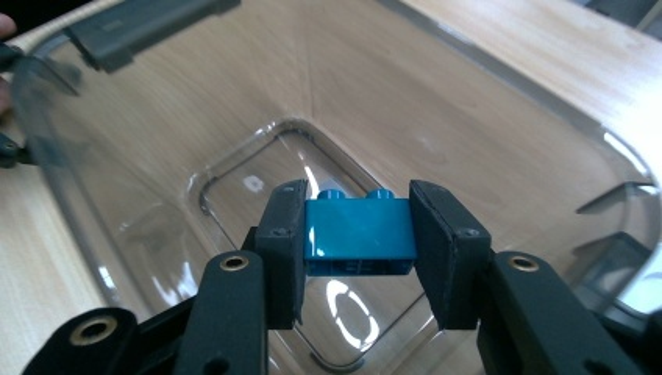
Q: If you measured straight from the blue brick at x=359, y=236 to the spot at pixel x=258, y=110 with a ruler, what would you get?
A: About 23.0 centimetres, straight-line.
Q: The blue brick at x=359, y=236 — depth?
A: Its depth is about 9.8 centimetres.
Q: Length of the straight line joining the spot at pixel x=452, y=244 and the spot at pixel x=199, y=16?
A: I'd say 19.9 centimetres.
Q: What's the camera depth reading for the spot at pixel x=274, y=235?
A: Around 7.4 centimetres.
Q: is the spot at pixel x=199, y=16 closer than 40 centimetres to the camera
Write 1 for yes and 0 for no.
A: 1
